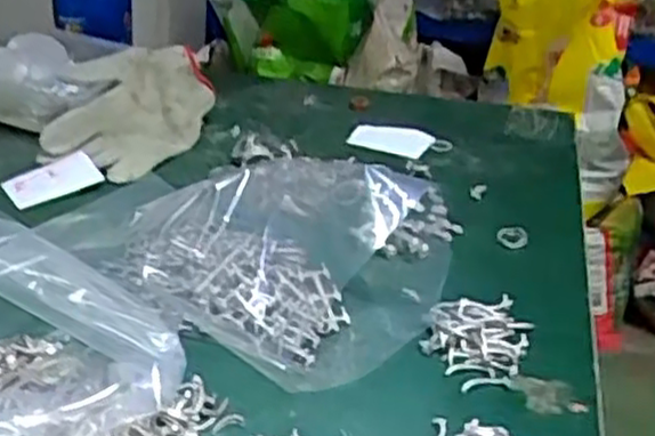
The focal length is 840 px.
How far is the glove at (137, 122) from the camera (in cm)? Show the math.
Opposite edges: (39, 133), (200, 133)
Physical size ~ 15.0 cm
Size in pixels = 200 - 39 = 161 px
Depth = focal length * physical size / size in pixels = 840 * 15.0 / 161 = 78.3 cm
